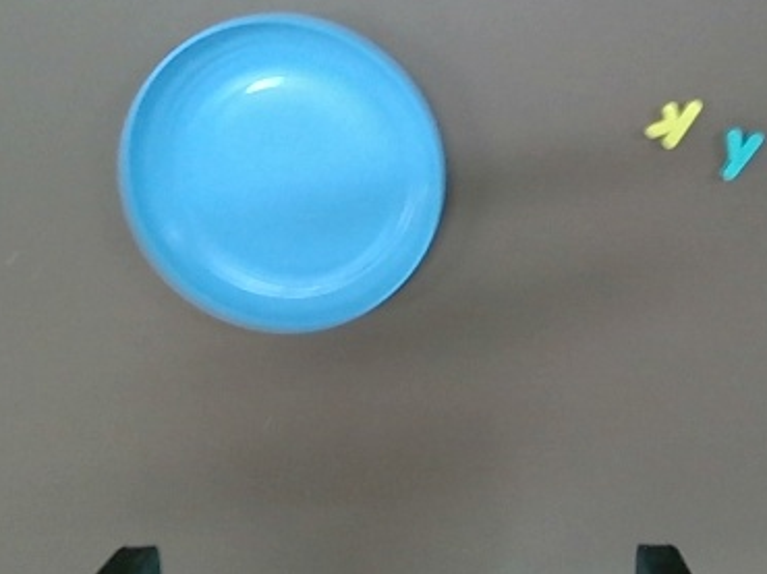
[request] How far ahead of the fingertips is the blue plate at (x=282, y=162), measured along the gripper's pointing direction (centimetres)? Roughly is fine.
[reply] 35 cm
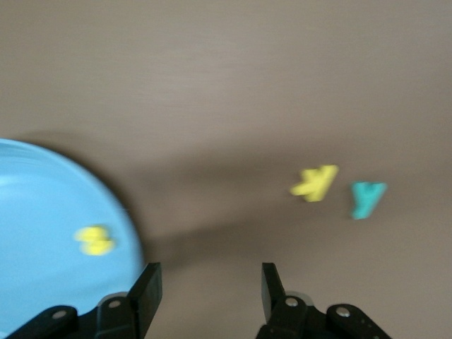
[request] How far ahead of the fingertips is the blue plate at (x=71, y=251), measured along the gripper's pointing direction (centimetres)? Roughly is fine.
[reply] 6 cm
